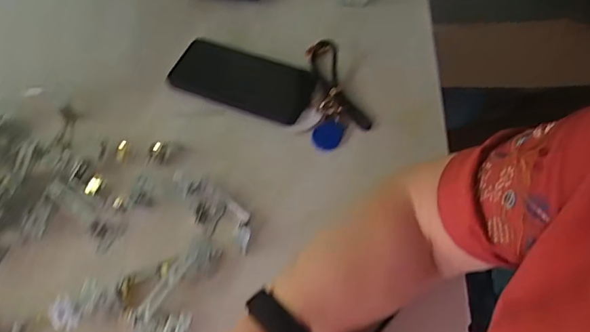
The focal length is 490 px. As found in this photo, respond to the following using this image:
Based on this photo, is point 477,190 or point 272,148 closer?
point 477,190

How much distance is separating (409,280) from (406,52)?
1.464 ft

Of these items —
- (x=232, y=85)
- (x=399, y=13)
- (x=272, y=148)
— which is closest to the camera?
(x=272, y=148)

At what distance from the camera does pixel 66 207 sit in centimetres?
49.5

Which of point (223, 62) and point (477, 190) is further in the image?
point (223, 62)

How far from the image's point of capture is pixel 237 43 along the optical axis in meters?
0.804

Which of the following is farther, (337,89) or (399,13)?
(399,13)

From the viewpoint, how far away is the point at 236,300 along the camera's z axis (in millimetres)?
466

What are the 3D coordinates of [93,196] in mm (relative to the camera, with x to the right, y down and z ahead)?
(-211, 32, 519)

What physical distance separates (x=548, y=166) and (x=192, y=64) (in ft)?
1.364

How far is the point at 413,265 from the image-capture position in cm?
40.8

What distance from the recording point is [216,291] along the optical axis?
0.468m

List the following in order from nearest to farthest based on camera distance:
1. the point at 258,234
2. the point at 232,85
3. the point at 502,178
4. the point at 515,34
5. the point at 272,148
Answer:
the point at 502,178, the point at 258,234, the point at 272,148, the point at 232,85, the point at 515,34

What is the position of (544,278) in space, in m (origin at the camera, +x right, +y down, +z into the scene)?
(0.156, 0.071, 0.309)

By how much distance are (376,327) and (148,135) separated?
0.344 m

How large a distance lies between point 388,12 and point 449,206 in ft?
1.276

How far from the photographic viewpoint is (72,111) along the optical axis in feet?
1.871

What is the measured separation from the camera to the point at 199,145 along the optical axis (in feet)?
1.860

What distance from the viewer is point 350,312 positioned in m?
0.395

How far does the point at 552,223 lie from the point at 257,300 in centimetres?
22.2

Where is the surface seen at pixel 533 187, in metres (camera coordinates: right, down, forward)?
(0.158, 0.014, 0.328)

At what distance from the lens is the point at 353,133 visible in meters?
0.547

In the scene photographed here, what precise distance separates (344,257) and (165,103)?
312 mm
